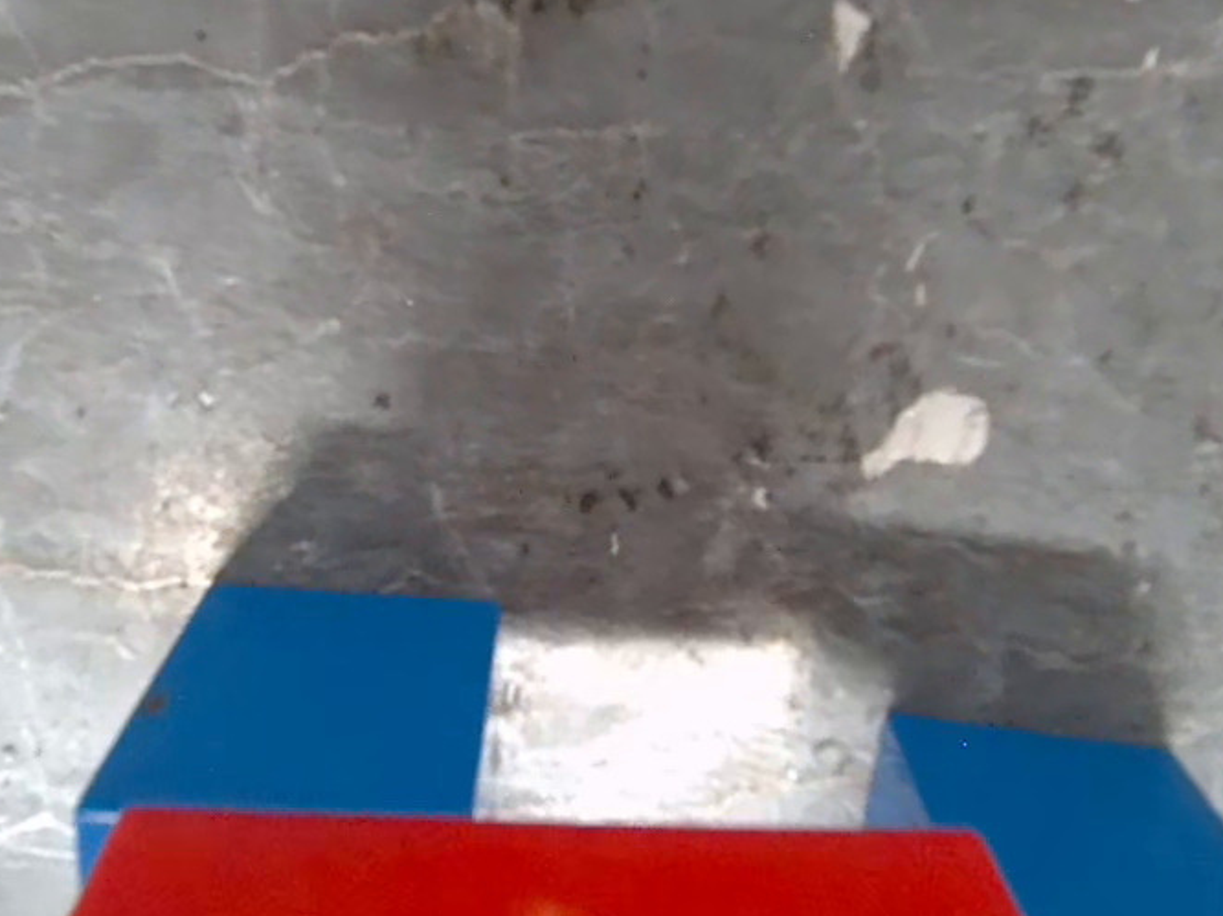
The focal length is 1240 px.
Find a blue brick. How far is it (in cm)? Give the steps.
Pixel: (318, 698)
Opposite edges: (118, 736), (491, 678)
Span in pixels = sqrt((491 - 118)^2 + (736 - 678)^2) = 377 px
Real span: about 3.4 cm
Depth = focal length * real span / span in pixels = 1240 * 3.4 / 377 = 11.2 cm
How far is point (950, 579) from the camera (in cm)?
13.0
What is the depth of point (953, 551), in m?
0.129
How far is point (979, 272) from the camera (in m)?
0.121
